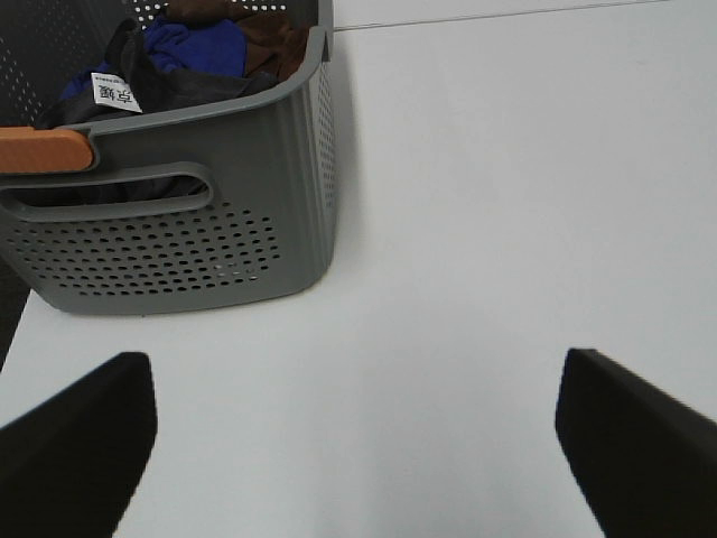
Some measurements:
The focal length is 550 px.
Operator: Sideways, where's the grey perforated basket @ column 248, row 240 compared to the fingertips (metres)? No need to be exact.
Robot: Left by 0.07 m.
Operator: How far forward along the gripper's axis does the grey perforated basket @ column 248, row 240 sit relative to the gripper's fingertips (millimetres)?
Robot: Approximately 245 mm.
